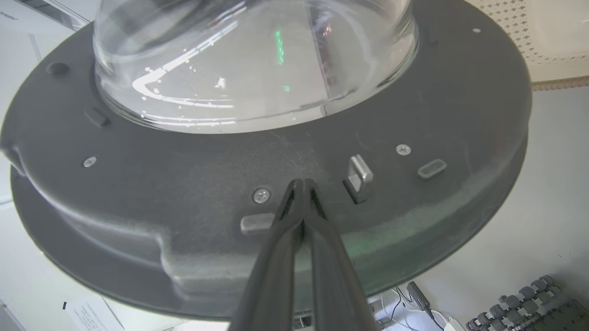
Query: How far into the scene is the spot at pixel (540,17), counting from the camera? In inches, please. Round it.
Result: About 13 in.
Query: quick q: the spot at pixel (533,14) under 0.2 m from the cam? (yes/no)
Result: No.
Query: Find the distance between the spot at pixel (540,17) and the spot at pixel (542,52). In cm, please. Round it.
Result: About 5 cm.
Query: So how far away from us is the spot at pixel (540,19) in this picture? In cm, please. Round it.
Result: About 32 cm.
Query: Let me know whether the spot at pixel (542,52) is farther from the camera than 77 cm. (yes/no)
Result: No.
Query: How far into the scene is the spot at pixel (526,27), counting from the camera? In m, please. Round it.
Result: About 0.33 m.
